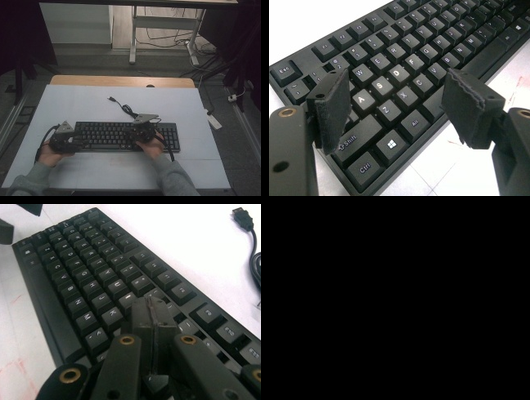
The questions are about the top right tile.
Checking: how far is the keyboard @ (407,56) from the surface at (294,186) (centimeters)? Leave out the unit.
13.8
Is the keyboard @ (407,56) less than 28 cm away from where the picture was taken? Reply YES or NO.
YES
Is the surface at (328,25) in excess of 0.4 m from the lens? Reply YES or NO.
NO
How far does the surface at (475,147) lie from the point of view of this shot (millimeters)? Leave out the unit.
86
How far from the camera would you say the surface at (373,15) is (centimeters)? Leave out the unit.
17.2
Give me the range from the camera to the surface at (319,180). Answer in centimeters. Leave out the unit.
12.2
